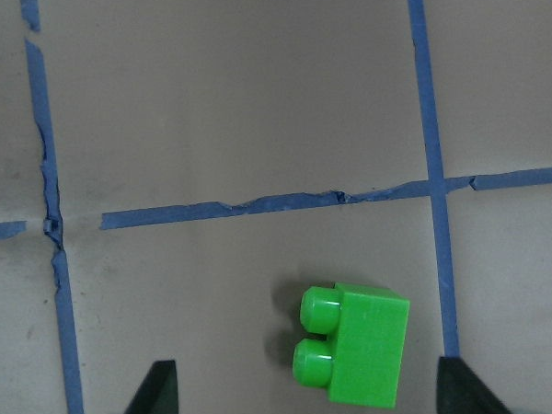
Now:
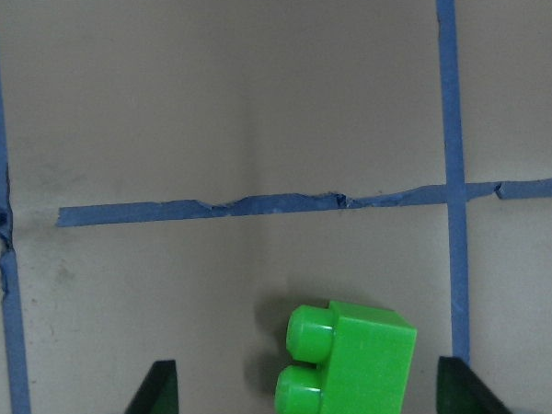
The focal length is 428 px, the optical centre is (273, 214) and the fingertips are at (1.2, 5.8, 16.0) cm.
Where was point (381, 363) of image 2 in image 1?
[381, 330]
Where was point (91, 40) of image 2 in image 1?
[124, 72]
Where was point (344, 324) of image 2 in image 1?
[348, 298]
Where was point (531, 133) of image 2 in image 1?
[497, 134]
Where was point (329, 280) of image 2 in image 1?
[334, 265]
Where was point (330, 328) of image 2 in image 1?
[337, 304]
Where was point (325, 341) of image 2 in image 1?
[333, 314]
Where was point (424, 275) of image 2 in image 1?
[414, 257]
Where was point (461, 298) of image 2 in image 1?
[446, 276]
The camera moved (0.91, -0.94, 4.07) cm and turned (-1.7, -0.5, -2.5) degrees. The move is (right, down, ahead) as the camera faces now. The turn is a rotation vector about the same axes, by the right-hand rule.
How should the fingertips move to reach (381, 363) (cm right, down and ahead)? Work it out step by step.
In image 1: (381, 330)
Lens distortion: small
Without the rotation = (381, 330) rotated by (1.7, 0.5, 2.5) degrees = (379, 321)
Disparity in y = 321 - 363 = -42 px
Pixels from centre = 321 - 214 = 107 px
Depth = (focal length * move down - pixels from centre * move ahead) / disparity = (428 * (-0.94) - 107 * 4.07) / (-42) = (-402.32 - 435.49) / (-42) = -837.81 / (-42) = 19.9 cm
Right of the camera = (x - centre x) * depth / focal length = (381 - 273) * 19.9 / 428 = 5.0 cm
Down from the camera = (y - centre y) * depth / focal length = (363 - 214) * 19.9 / 428 = 6.9 cm
Offset = (right, down, depth) - fingertips = (5.0, 6.9, 19.9) - (1.2, 5.8, 16.0) = (3.8, 1.1, 3.9) cm
Would the fingertips close on that exact spot? no
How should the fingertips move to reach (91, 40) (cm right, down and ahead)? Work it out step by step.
In image 1: (124, 72)
Lens distortion: small
Without the rotation = (124, 72) rotated by (1.7, 0.5, 2.5) degrees = (133, 52)
Disparity in x = 133 - 91 = 42 px
Pixels from centre = 133 - 273 = -140 px
Depth = (focal length * move right - pixels from centre * move ahead) / disparity = (428 * 0.91 - (-140) * 4.07) / 42 = (389.48 - (-569.8)) / 42 = 959.28 / 42 = 22.8 cm
Right of the camera = (x - centre x) * depth / focal length = (91 - 273) * 22.8 / 428 = -9.7 cm
Down from the camera = (y - centre y) * depth / focal length = (40 - 214) * 22.8 / 428 = -9.3 cm
Offset = (right, down, depth) - fingertips = (-9.7, -9.3, 22.8) - (1.2, 5.8, 16.0) = (-10.9, -15.1, 6.8) cm
Would the fingertips close on that exact spot? no
